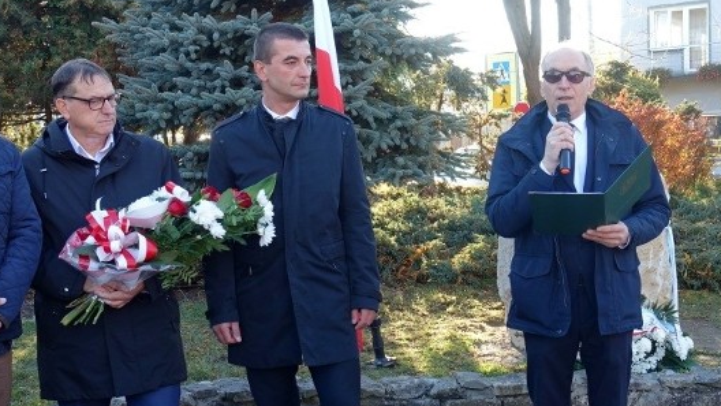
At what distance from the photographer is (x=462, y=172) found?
28.6ft

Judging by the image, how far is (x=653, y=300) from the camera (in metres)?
6.83

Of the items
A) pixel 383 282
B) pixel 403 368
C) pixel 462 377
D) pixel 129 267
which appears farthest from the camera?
pixel 383 282

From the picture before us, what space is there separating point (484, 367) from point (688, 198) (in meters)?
5.89

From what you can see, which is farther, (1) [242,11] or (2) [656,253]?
(1) [242,11]

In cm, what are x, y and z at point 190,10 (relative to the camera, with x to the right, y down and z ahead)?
(-134, -152, 826)

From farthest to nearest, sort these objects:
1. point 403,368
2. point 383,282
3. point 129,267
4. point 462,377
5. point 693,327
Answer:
point 383,282, point 693,327, point 403,368, point 462,377, point 129,267

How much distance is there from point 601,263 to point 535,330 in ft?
1.20

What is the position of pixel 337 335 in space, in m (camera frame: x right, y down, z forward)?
(-0.09, 0.52, 3.99)

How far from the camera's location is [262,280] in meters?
4.01

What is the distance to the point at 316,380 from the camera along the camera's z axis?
4087 millimetres

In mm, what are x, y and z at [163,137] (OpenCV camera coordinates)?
(-1694, -562, 8984)

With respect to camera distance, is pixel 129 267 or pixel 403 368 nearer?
pixel 129 267

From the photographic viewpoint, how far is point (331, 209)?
13.2 feet

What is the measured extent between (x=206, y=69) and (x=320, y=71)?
6.65 feet

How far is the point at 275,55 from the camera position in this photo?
3.99 metres

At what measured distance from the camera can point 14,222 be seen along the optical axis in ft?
12.4

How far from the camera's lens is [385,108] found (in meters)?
8.14

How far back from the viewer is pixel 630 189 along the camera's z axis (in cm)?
381

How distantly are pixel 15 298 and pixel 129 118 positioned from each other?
461 cm

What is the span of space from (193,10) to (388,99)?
1724mm

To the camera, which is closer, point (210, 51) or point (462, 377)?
point (462, 377)

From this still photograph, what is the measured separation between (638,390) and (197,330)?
3.43 m
